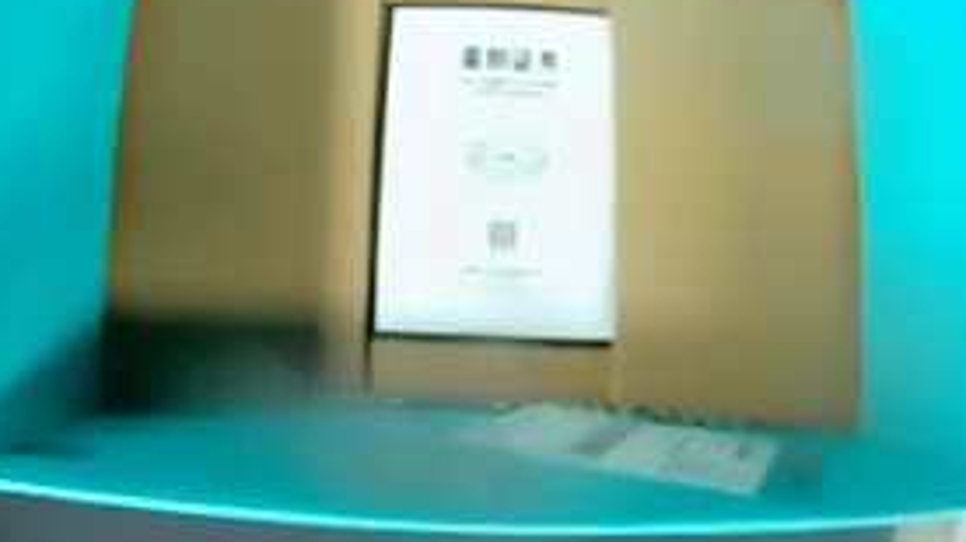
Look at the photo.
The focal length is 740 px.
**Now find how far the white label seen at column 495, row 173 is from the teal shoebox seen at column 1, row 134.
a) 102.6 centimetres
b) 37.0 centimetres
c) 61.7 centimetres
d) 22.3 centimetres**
d)

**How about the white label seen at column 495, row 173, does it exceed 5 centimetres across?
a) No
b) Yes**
b)

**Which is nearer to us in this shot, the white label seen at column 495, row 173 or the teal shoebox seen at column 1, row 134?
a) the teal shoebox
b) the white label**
a)

